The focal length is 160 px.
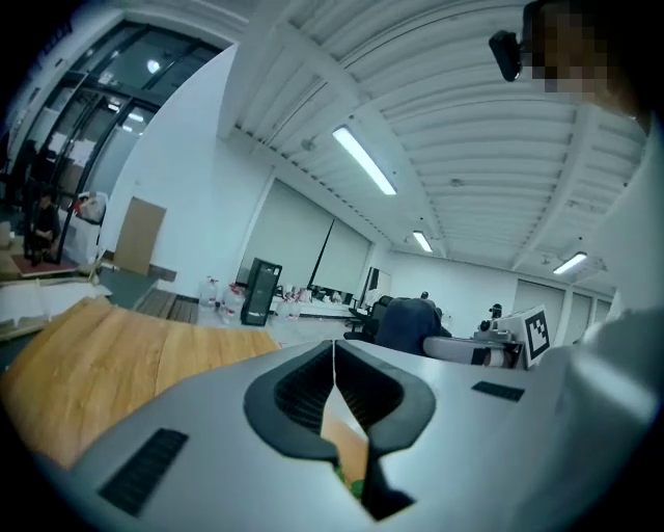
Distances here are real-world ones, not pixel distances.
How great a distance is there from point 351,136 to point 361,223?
123.93 inches

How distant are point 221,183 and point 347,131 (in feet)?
7.214

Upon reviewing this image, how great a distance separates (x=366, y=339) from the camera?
91.95 inches

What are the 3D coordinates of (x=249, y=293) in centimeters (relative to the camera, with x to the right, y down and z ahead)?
(-134.6, 44.9, 230.2)

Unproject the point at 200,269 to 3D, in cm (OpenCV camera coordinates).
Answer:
(-221.2, 7.1, 214.5)

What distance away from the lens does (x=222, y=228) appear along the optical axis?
2306 mm

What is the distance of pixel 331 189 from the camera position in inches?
134.70

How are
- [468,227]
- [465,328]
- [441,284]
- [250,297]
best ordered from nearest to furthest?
1. [250,297]
2. [468,227]
3. [465,328]
4. [441,284]

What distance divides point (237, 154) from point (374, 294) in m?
4.777

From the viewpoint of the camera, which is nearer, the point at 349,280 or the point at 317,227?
the point at 317,227

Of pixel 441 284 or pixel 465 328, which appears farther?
pixel 441 284

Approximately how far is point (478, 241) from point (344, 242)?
137.77 inches

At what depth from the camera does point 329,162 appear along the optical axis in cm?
248.3

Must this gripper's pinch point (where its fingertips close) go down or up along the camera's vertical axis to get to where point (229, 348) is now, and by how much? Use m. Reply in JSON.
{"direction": "down", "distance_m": 0.334}

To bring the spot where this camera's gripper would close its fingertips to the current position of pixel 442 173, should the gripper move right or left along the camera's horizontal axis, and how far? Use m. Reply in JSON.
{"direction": "right", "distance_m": 1.512}

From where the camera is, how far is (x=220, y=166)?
6.744 ft

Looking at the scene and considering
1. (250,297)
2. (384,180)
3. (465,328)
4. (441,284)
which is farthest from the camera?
(441,284)

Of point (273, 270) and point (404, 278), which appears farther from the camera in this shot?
point (404, 278)

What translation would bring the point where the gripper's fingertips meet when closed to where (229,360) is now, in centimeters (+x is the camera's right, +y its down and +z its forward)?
(-44.5, 34.5, 41.8)

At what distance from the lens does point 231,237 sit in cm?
244.2

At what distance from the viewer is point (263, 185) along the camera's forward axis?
2633 mm

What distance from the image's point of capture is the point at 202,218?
206.2 cm

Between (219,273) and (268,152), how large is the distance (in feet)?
7.909

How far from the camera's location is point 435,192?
221.0 centimetres

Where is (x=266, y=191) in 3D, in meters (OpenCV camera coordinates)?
(-1.285, -1.399, 2.676)

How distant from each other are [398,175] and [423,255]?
3.622 m

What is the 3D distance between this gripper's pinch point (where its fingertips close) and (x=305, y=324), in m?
3.473
